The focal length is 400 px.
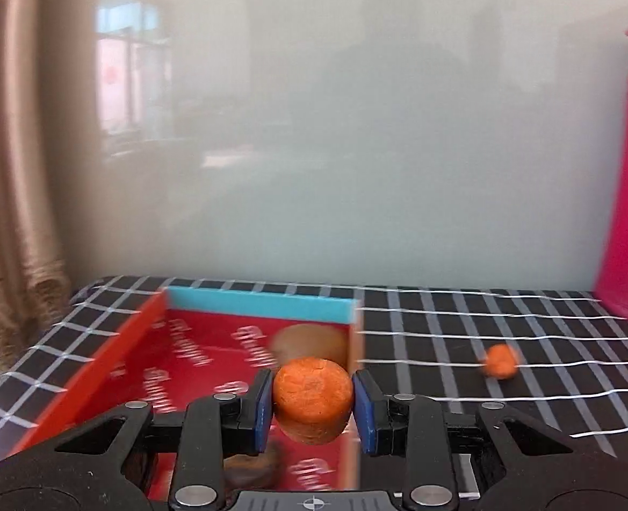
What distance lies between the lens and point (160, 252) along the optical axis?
0.54 metres

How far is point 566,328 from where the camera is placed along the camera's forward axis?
0.38 metres

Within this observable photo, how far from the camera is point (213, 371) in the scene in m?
0.32

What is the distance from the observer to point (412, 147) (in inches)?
18.25

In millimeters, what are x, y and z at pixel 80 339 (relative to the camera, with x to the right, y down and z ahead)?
(-237, 81, 351)

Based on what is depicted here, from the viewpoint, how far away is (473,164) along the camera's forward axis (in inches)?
18.17

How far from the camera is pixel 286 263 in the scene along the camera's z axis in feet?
1.73

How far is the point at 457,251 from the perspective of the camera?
1.638 feet

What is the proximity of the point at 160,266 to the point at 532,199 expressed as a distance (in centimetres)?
51.8

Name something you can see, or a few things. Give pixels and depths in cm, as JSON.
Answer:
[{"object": "red box", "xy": [100, 363], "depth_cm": 23.5}, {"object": "orange fruit", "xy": [312, 398], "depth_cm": 11.6}, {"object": "dark fruit", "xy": [253, 468], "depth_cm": 19.6}, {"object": "brown kiwi", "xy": [309, 342], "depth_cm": 28.9}]

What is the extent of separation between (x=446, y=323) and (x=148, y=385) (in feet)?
0.96

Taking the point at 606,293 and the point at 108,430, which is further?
the point at 606,293

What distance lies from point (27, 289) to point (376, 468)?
20.87 inches

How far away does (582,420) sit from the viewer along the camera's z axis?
24.9cm

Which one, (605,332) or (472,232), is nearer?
(605,332)

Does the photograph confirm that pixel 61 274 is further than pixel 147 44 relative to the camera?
Yes

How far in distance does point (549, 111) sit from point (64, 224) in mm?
708

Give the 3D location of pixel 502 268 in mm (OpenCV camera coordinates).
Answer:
(253, 14, 499)
